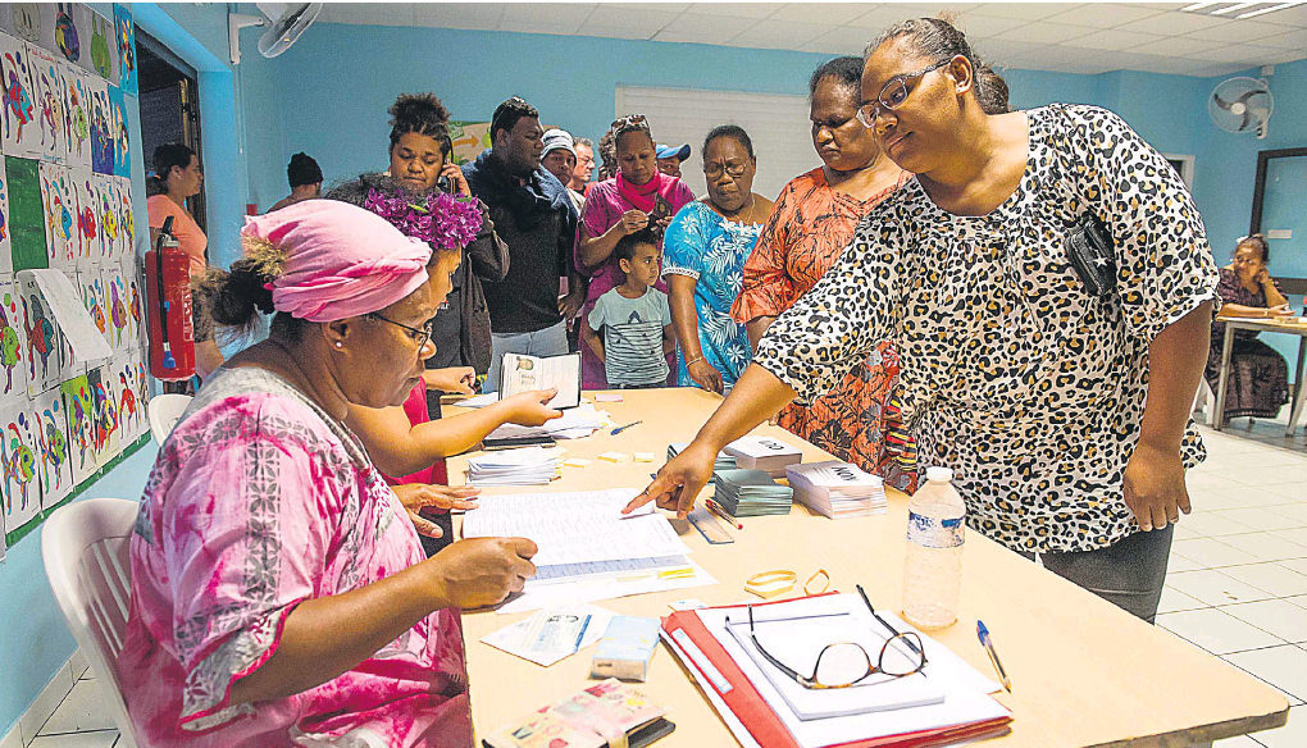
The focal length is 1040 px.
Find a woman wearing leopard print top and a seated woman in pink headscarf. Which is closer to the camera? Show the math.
Woman wearing leopard print top: pixel (1007, 323), depth ≈ 166.6 cm
Seated woman in pink headscarf: pixel (303, 518), depth ≈ 124.4 cm
Comparison: 124.4 < 166.6
Closer: seated woman in pink headscarf
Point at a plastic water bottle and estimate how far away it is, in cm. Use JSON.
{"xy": [933, 552], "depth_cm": 143.0}
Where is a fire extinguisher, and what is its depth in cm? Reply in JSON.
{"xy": [171, 309], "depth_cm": 337.3}
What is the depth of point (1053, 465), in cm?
172.2
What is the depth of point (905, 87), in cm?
161.0
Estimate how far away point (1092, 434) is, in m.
1.70
